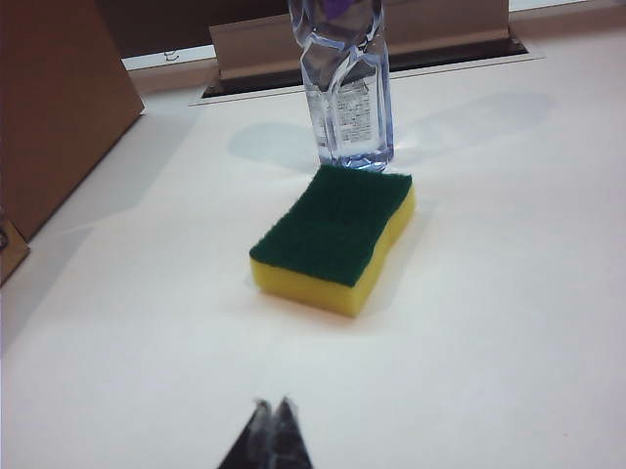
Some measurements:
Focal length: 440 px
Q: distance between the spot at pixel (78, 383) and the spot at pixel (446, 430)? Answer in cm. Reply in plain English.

approx 19.6 cm

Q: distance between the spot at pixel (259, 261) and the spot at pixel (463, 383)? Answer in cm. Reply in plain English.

approx 12.6 cm

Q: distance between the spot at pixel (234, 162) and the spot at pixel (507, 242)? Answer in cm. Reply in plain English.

approx 24.6 cm

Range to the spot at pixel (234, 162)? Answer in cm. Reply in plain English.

It's roughly 40.8 cm from the lens.

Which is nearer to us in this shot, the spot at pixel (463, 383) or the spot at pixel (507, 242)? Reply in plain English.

Going with the spot at pixel (463, 383).

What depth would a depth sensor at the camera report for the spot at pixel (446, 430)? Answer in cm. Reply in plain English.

The camera is 19.5 cm from the spot at pixel (446, 430).

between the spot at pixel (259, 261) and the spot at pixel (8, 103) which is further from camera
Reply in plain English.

The spot at pixel (8, 103) is deeper.

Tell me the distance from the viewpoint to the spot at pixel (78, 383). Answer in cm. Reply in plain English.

Roughly 24.8 cm from the viewpoint.

